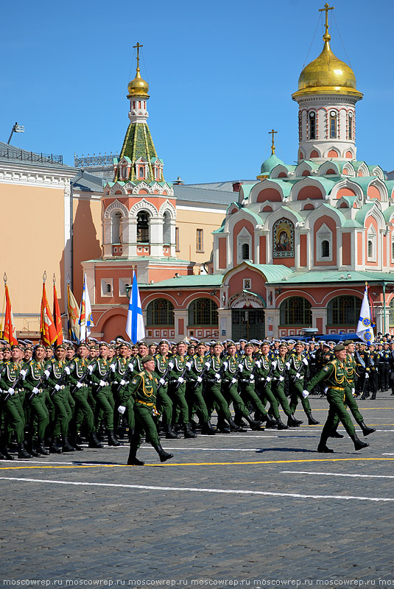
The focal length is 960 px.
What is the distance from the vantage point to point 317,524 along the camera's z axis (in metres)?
9.09

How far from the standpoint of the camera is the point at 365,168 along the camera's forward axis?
5169 centimetres

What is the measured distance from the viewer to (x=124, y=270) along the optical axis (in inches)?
2061

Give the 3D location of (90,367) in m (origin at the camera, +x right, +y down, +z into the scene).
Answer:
(-1.75, 1.19, 15.73)

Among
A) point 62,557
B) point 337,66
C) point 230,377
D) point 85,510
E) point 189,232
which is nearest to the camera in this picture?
point 62,557

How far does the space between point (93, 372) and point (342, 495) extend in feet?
20.7

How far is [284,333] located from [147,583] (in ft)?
126

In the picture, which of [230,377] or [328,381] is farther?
[230,377]

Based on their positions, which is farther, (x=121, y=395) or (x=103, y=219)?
(x=103, y=219)

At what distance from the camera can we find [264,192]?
50.9 meters

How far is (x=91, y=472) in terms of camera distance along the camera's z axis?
41.6 ft

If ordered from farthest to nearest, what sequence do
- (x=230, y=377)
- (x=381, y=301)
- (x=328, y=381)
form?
(x=381, y=301)
(x=230, y=377)
(x=328, y=381)

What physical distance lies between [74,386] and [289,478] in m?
5.00

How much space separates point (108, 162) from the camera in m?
74.2

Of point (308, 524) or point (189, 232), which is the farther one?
point (189, 232)

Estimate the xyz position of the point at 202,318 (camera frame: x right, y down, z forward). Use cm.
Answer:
(31, 124, 4984)

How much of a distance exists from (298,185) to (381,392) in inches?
861

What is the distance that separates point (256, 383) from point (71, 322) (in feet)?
61.7

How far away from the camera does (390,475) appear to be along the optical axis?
1174 cm

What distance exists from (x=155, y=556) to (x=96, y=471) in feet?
15.9

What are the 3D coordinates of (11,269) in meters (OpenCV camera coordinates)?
(-9.73, -1.33, 50.38)

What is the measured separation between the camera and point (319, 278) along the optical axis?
148 feet

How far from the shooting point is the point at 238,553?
316 inches
